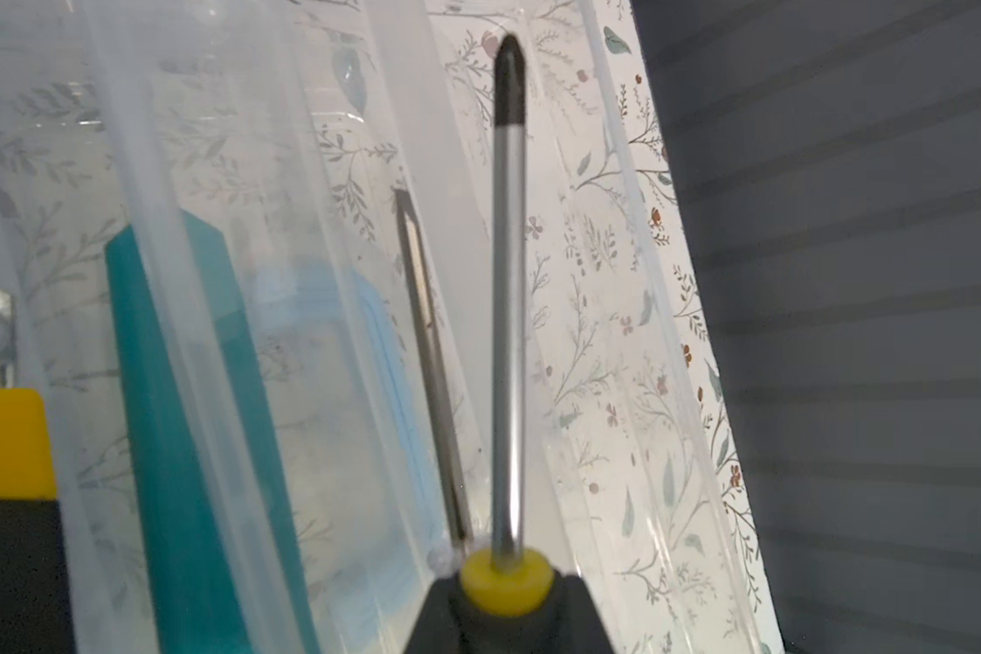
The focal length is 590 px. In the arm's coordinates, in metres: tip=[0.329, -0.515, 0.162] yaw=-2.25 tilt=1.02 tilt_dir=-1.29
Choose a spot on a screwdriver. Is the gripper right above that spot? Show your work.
Screwdriver: pixel (510, 339)
Going straight down, the gripper lands at: (200, 544)
Gap right in the picture ~ -0.015 m (measured parallel to the ground, though from here the point appears right of the landing spot)
Gap up in the picture ~ 0.037 m
Picture right, in the arm's axes = (cos(yaw), sin(yaw)) = (cos(-2.25), sin(-2.25)) = (-0.628, -0.778)
Picture up, in the arm's axes = (-sin(yaw), cos(yaw)) = (0.778, -0.628)
Move = gap right * picture right + gap up * picture up = -0.015 * (-0.628, -0.778) + 0.037 * (0.778, -0.628) = (0.038, -0.012) m
New position = tip + move = (0.329, -0.515) + (0.038, -0.012) = (0.367, -0.527) m
Distance to move = sqrt(0.038**2 + (-0.012)**2) = 0.040 m
Lined up (within 0.02 m)? 0.040 >= 0.02, so no
